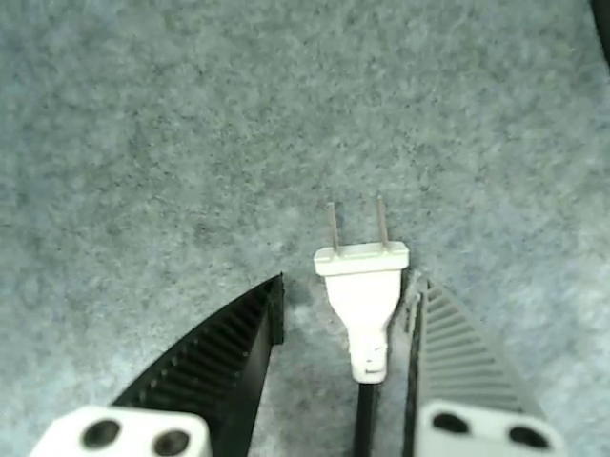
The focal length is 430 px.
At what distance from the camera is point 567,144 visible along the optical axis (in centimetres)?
10.4

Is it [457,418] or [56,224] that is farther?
[56,224]

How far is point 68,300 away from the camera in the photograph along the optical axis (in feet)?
0.41

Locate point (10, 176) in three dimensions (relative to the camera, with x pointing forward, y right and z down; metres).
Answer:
(0.115, -0.079, -0.014)

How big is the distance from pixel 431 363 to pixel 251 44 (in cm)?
8.4

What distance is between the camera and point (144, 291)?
0.12m

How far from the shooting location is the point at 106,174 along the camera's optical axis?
0.373 feet

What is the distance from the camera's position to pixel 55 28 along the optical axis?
0.10m

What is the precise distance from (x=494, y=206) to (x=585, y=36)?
1.69 inches

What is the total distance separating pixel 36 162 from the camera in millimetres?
114

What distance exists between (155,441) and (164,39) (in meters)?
0.09

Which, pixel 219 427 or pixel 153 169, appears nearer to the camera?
pixel 219 427

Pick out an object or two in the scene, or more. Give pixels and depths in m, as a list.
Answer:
- white two-prong plug (362, 287): 0.114 m

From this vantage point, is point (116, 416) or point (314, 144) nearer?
point (116, 416)

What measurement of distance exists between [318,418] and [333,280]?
4.5 cm

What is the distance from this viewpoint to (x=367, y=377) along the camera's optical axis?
119 mm

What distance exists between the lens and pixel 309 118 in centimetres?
10.7

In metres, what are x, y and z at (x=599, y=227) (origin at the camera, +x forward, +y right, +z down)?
(0.108, 0.074, -0.001)
